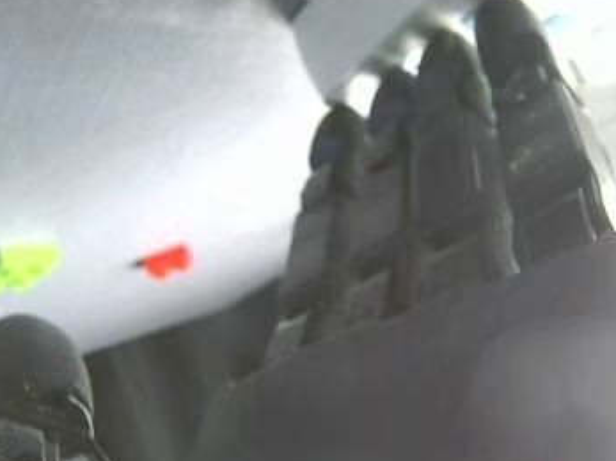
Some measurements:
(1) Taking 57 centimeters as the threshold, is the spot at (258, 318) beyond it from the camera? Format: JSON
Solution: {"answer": true}
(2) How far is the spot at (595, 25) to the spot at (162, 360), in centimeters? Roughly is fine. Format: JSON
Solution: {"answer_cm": 82}
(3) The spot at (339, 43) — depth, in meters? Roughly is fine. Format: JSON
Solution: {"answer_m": 0.17}
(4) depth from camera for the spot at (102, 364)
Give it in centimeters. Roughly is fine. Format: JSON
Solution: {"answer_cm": 85}
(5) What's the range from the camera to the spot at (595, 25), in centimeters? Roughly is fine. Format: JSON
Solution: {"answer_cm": 21}
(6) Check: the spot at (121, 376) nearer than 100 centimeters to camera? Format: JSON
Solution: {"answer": true}
